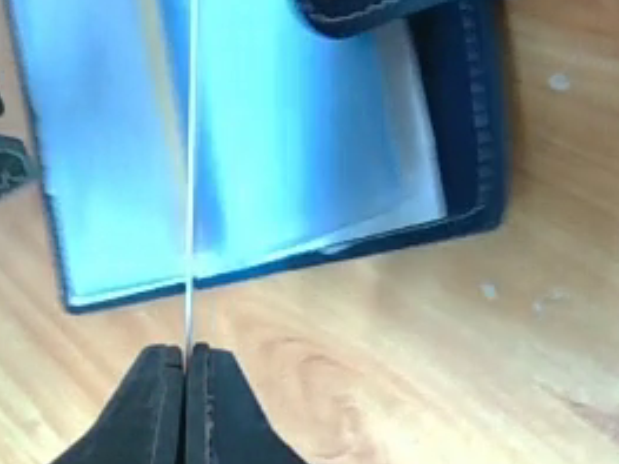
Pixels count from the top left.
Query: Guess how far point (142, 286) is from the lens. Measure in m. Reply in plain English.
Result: Looking through the camera, point (142, 286) is about 0.255 m away.
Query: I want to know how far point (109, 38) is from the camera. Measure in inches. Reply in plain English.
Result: The depth of point (109, 38) is 9.8 in.
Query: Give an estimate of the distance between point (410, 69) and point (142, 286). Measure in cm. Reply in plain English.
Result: Taking depth into account, point (410, 69) and point (142, 286) are 10.5 cm apart.
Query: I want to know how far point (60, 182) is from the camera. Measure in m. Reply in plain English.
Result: The distance between the lens and point (60, 182) is 0.274 m.
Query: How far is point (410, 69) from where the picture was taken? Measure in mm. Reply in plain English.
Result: The z-distance from the camera to point (410, 69) is 179 mm.
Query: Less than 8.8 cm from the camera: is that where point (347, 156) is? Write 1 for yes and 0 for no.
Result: 0
